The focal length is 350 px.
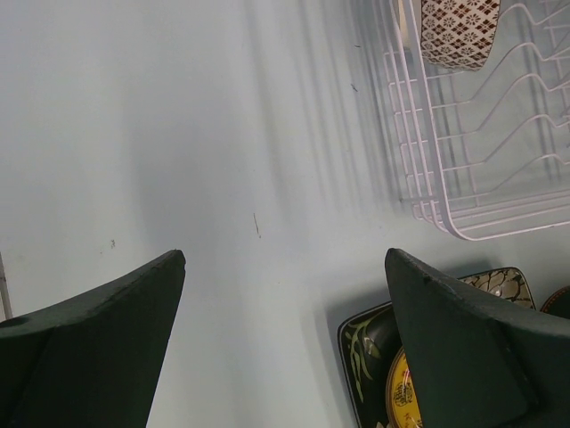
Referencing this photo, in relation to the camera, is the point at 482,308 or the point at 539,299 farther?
the point at 539,299

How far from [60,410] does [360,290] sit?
0.303m

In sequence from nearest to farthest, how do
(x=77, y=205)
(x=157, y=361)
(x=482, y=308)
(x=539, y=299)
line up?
(x=482, y=308) < (x=157, y=361) < (x=77, y=205) < (x=539, y=299)

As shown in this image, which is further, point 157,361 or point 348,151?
point 348,151

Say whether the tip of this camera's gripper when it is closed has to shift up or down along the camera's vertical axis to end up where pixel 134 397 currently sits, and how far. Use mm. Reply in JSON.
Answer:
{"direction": "down", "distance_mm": 36}

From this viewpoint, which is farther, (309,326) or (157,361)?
(309,326)

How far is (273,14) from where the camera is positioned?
13.75 inches

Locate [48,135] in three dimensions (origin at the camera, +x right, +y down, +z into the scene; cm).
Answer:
(-23.1, -7.9, 33.2)

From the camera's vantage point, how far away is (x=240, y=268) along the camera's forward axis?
0.341 metres

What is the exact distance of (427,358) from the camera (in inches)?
4.17

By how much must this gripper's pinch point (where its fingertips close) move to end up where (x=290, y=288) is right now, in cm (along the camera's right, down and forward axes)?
(0.4, 5.3, 19.5)

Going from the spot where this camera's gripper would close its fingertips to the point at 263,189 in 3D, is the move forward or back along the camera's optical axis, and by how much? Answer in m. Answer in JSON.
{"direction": "forward", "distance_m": 0.195}

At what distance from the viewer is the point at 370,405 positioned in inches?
12.83

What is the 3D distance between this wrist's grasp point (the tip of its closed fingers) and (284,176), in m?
0.205

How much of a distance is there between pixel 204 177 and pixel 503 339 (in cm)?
30.7

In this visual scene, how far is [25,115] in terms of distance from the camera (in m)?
0.331

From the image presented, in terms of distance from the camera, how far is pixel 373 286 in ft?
1.147

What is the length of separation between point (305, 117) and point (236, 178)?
0.093 m

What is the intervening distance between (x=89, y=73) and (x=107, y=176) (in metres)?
0.102

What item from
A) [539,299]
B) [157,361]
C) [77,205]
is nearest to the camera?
[157,361]

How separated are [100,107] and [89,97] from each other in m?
0.014

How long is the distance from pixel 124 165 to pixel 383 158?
25.7 centimetres

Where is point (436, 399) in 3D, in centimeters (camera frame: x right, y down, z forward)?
(4.3, 5.2, 9.9)

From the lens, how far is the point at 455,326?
0.285 ft

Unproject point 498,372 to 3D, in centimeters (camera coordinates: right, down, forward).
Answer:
(4.2, 3.1, 6.9)

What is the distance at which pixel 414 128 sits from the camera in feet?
1.119

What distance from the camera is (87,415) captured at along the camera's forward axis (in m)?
0.081
